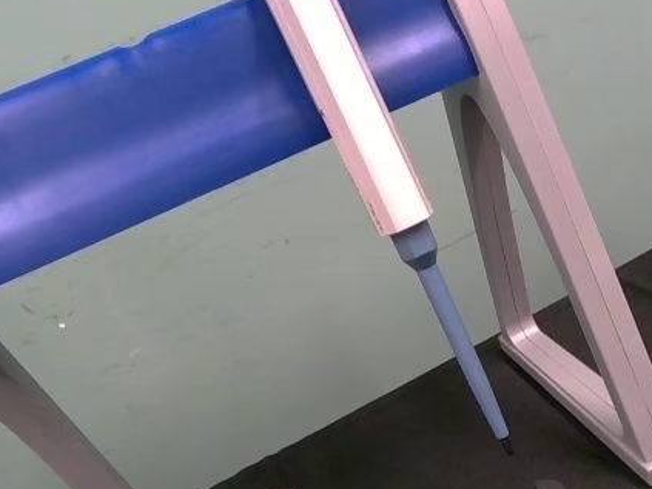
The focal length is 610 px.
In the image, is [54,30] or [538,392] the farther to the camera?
[54,30]

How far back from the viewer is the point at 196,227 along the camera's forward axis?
0.65 meters

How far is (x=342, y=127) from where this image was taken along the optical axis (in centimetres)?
23.0

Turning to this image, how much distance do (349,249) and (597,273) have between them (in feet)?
1.48

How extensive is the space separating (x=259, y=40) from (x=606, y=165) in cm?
58.9

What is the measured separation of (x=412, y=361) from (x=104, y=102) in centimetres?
53.6

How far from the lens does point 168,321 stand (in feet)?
2.19

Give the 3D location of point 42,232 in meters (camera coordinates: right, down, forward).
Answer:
(-0.116, -0.005, 0.266)

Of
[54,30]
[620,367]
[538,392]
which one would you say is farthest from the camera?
[54,30]

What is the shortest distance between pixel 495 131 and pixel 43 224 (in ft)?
0.64

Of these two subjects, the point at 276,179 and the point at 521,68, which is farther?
the point at 276,179

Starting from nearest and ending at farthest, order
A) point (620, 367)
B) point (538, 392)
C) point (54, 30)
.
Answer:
point (620, 367)
point (538, 392)
point (54, 30)

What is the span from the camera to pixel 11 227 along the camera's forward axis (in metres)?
0.27

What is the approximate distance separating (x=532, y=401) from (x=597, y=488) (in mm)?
77

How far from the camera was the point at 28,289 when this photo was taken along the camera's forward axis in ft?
2.12

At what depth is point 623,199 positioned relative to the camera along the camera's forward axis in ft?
2.41

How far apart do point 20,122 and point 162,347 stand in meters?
0.44

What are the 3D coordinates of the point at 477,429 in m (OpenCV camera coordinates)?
(0.087, 0.107, 0.340)

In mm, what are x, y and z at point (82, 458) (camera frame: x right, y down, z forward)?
(-134, 119, 348)

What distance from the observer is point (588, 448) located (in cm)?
28.6

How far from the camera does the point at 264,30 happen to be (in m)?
0.27

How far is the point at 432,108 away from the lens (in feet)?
2.17

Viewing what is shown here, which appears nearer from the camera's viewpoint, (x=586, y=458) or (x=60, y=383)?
(x=586, y=458)
